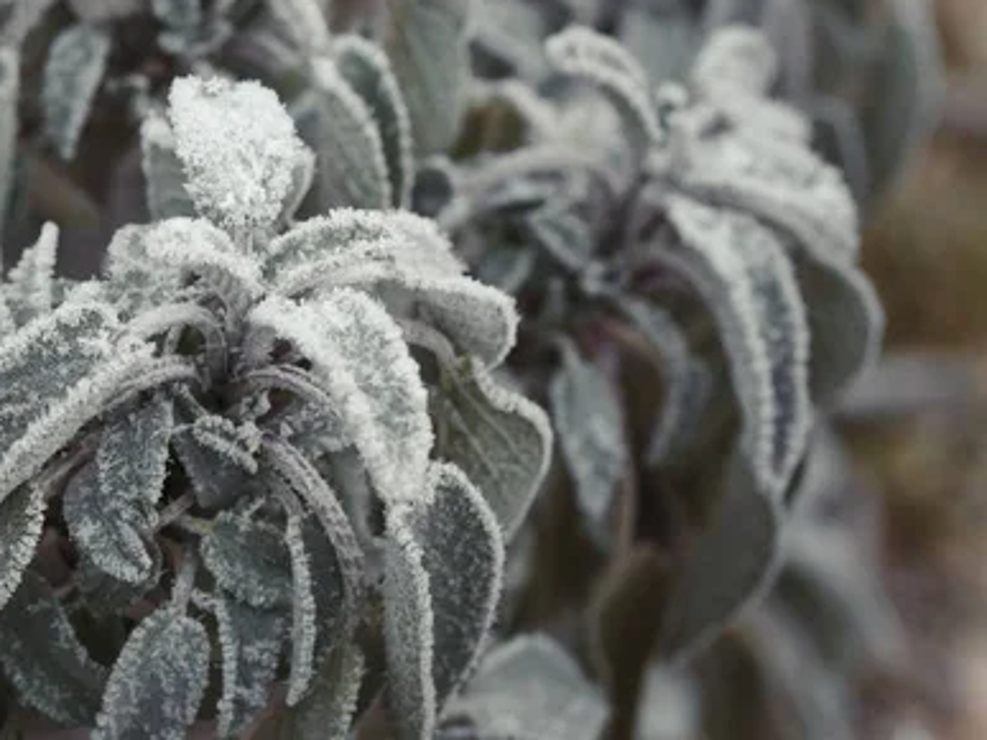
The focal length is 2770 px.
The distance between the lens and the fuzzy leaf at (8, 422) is 38.6 cm.
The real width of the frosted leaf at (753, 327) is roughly 1.5 cm.
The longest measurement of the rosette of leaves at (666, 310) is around 10.6 cm.
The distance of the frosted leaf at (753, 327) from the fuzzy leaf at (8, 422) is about 14.5 cm.
